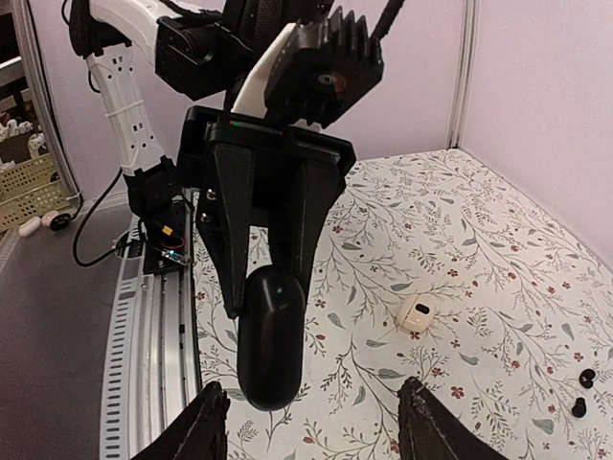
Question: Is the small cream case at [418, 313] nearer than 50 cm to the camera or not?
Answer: Yes.

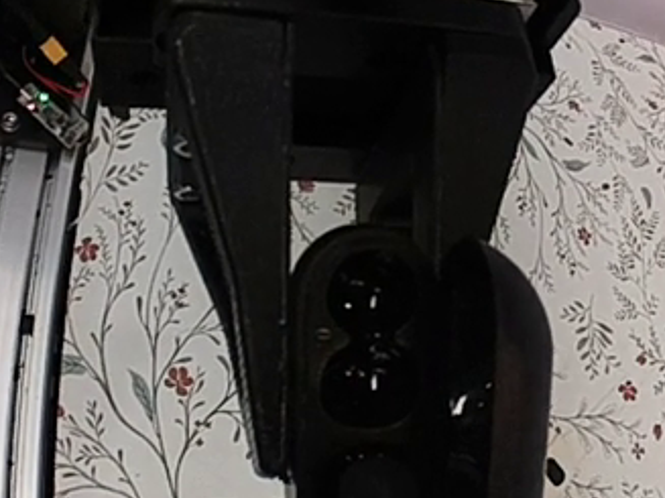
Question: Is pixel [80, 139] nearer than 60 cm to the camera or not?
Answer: Yes.

